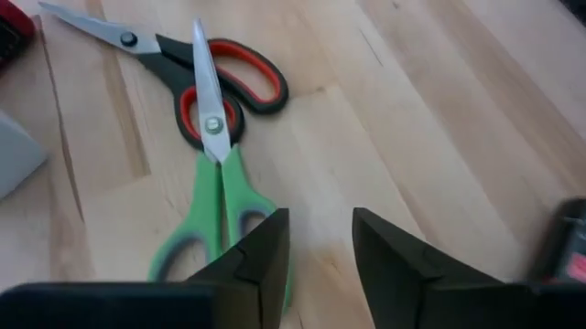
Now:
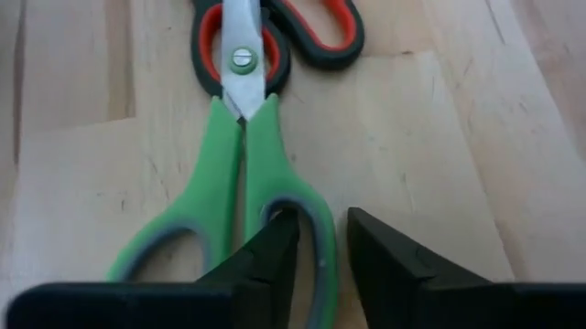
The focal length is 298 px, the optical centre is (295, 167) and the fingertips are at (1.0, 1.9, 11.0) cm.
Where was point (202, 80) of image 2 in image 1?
[189, 141]
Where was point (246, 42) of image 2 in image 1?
[214, 113]
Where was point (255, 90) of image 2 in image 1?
[224, 142]
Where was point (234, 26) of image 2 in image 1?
[205, 103]
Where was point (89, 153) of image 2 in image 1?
[128, 203]
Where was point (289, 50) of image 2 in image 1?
[240, 106]
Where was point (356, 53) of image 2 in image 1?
[285, 98]
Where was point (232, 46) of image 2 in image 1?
[205, 117]
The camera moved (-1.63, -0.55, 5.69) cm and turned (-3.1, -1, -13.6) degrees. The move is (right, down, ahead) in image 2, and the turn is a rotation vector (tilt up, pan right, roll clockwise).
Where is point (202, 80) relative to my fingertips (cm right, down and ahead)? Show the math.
Same point in image 1: (189, 141)
Lens distortion: small
Corrected for the turn = (189, 141) rotated by (3.1, 1, 13.6) degrees = (205, 101)
Shift in y = 101 - 80 = 21 px
Pixels from centre = 101 - 167 = -66 px
Depth = (focal length * move down - pixels from centre * move ahead) / shift = (298 * (-0.55) - (-66) * 5.69) / 21 = (-163.9 - (-375.54)) / 21 = 211.64 / 21 = 10.1 cm
Right of the camera = (x - centre x) * depth / focal length = (202 - 295) * 10.1 / 298 = -3.2 cm
Down from the camera = (y - centre y) * depth / focal length = (80 - 167) * 10.1 / 298 = -2.9 cm
Offset = (right, down, depth) - fingertips = (-3.2, -2.9, 10.1) - (1.0, 1.9, 11.0) = (-4.2, -4.8, -0.9) cm
Between the fingers? no
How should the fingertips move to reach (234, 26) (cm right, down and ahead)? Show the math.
Same point in image 1: (205, 103)
Lens distortion: small
Corrected for the turn = (205, 103) rotated by (3.1, 1, 13.6) degrees = (229, 67)
Shift in y = 67 - 26 = 41 px
Pixels from centre = 67 - 167 = -100 px
Depth = (focal length * move down - pixels from centre * move ahead) / shift = (298 * (-0.55) - (-100) * 5.69) / 41 = (-163.9 - (-569)) / 41 = 405.1 / 41 = 9.9 cm
Right of the camera = (x - centre x) * depth / focal length = (234 - 295) * 9.9 / 298 = -2.0 cm
Down from the camera = (y - centre y) * depth / focal length = (26 - 167) * 9.9 / 298 = -4.7 cm
Offset = (right, down, depth) - fingertips = (-2.0, -4.7, 9.9) - (1.0, 1.9, 11.0) = (-3.0, -6.6, -1.1) cm
Between the fingers? no
